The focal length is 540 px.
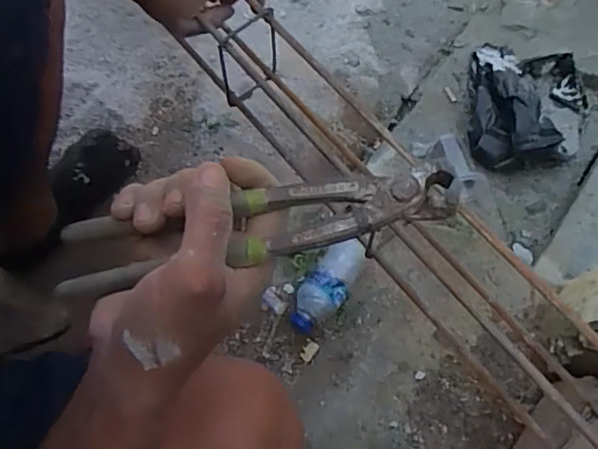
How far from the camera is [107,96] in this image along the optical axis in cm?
81.4

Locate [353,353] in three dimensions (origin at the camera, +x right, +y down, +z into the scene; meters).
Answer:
(0.071, 0.167, 0.698)

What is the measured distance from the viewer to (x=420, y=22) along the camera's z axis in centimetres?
92.0

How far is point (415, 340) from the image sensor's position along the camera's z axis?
26.59 inches

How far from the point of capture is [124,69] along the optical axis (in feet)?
2.801

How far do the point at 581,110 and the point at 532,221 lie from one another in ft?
0.681

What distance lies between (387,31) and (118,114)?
0.460 m

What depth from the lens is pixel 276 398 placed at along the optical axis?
37.1cm

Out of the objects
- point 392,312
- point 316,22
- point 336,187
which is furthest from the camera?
point 316,22

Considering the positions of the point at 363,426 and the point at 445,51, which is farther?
the point at 445,51

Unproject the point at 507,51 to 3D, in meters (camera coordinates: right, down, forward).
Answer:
(0.342, -0.284, 0.885)

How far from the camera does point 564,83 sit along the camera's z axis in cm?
86.0

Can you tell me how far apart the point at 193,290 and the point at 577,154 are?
781 mm

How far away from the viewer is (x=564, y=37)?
912mm

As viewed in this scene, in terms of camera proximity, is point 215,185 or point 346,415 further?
point 346,415

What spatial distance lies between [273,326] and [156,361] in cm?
48.7

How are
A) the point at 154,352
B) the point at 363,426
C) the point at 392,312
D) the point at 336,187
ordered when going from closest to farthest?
the point at 154,352, the point at 336,187, the point at 363,426, the point at 392,312

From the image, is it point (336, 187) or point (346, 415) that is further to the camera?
point (346, 415)

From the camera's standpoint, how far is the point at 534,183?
2.709 feet

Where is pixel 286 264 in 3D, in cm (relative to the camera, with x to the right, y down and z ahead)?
(-1.8, 5.6, 76.7)

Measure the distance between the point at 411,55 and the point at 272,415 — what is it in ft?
2.329

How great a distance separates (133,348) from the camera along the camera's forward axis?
0.840 ft

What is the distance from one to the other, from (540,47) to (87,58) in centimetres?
74.5
